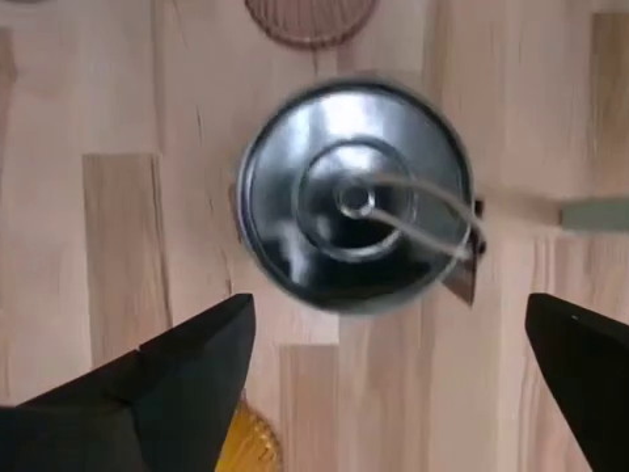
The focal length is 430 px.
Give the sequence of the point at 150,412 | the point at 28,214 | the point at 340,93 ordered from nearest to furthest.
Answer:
the point at 150,412
the point at 340,93
the point at 28,214

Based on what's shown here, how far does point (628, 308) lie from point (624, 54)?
0.136 m

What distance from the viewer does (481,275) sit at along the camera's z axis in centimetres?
22.1

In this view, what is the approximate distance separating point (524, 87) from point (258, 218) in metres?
0.166

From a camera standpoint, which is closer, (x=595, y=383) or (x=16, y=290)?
(x=595, y=383)

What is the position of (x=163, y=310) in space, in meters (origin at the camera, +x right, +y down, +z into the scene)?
(-0.080, 0.039, 0.234)

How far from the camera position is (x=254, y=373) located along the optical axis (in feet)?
0.764

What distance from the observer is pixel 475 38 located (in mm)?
213

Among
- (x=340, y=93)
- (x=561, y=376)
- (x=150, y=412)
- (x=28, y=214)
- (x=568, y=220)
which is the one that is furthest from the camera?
(x=28, y=214)

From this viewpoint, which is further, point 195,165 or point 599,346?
point 195,165

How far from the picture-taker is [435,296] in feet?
0.734

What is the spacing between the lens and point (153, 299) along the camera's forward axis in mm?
234

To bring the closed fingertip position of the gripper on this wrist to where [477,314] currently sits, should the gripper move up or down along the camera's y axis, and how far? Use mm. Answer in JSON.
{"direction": "down", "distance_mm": 23}

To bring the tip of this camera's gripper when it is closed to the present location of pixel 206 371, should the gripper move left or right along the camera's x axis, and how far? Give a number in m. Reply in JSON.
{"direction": "left", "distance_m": 0.041}

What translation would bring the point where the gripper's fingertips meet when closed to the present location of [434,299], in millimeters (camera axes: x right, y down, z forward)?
(44, 15, 116)

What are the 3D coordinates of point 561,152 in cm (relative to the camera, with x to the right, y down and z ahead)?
(13.1, -4.4, 21.3)

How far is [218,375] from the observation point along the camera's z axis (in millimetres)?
85

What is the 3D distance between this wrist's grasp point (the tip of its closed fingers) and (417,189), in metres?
0.043

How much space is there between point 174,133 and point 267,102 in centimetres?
5.0

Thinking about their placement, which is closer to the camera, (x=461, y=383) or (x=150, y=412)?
(x=150, y=412)

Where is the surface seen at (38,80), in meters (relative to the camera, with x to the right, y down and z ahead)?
(-0.140, -0.079, 0.229)

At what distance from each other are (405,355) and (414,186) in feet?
0.414

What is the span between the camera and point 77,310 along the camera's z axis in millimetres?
237

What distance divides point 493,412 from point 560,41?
20.3cm

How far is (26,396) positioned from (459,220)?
248 millimetres

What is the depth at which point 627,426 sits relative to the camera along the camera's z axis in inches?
2.71

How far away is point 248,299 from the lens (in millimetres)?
103
